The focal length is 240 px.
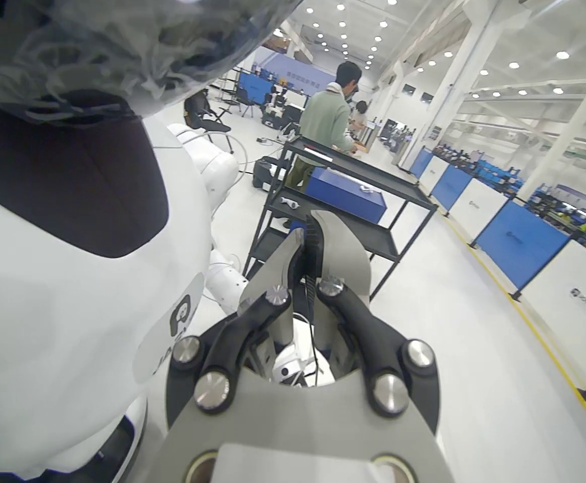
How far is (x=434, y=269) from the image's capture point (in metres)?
3.41

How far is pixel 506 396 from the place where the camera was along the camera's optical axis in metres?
1.93

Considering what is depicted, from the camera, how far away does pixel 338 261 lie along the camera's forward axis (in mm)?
100

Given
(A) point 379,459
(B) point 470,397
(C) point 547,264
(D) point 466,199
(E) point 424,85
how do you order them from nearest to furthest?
(A) point 379,459 < (B) point 470,397 < (C) point 547,264 < (D) point 466,199 < (E) point 424,85

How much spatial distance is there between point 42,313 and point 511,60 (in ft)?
23.80

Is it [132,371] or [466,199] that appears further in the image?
[466,199]

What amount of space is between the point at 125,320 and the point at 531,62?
7.08 meters

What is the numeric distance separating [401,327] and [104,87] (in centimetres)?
256.8

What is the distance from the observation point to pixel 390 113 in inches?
251.67

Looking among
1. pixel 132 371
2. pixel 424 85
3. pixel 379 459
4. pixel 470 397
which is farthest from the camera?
pixel 424 85

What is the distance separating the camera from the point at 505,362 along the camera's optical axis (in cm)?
227.6

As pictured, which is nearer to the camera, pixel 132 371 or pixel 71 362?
pixel 71 362

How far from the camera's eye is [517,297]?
331.4 cm

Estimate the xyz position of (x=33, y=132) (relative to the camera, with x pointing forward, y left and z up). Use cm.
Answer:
(9.0, 10.8, 4.5)

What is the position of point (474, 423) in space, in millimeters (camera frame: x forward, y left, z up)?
(1653, -1280, -1288)

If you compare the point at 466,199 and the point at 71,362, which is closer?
the point at 71,362

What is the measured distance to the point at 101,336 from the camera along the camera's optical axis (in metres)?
0.13

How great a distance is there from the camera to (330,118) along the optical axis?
1983 millimetres

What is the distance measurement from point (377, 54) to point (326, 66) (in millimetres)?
1377

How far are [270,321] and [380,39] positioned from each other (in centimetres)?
787.0

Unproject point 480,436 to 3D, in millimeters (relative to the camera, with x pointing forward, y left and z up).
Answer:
(1582, -1278, -1332)

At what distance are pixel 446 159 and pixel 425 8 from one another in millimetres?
3250

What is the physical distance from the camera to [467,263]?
406.3 centimetres
